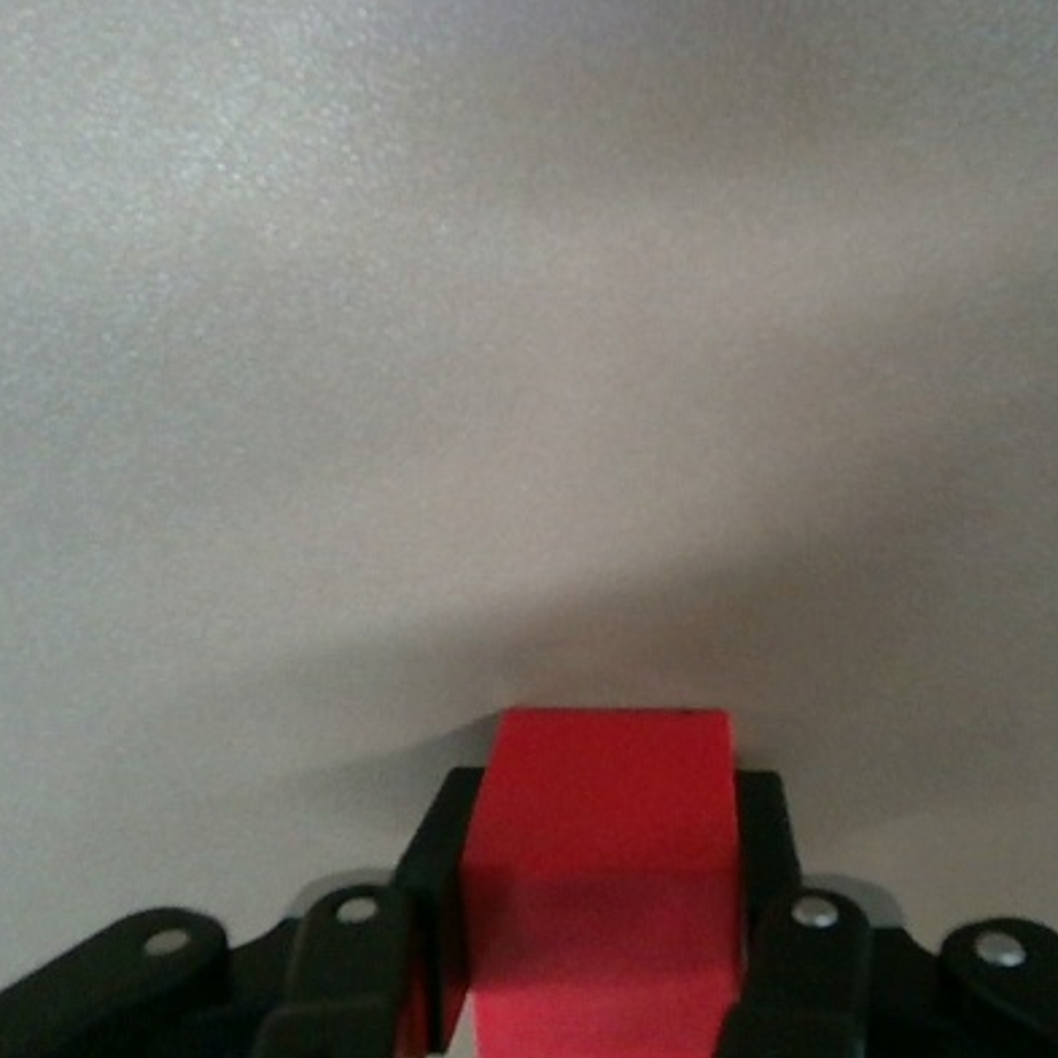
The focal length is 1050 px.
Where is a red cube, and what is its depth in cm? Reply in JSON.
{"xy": [607, 884], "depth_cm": 12.9}
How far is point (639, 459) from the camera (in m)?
0.142
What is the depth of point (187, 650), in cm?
15.3
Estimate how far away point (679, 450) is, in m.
0.141
